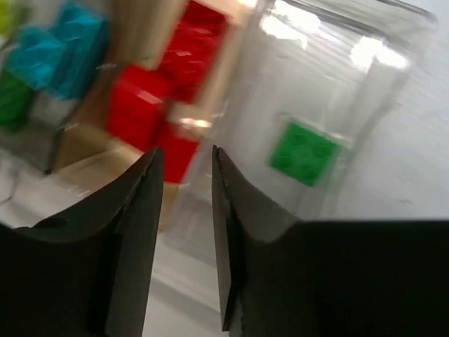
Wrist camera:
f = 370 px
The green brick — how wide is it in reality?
It's about 3.2 cm across.

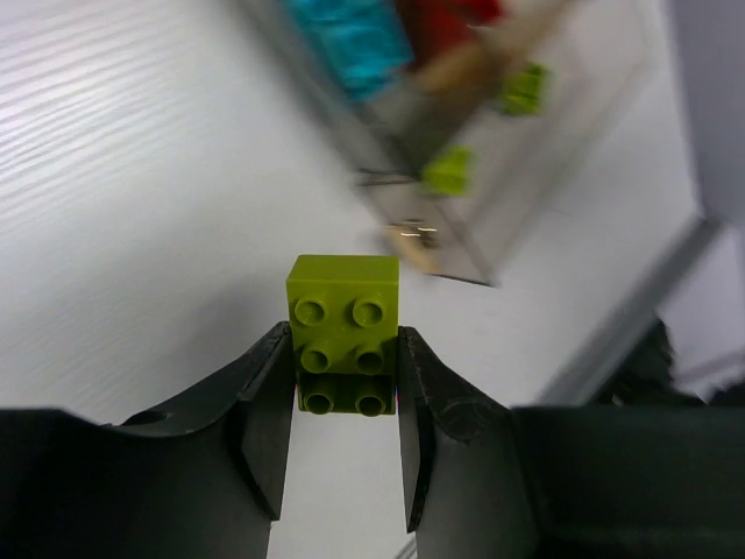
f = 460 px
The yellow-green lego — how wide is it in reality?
It's about 3.0 cm across.

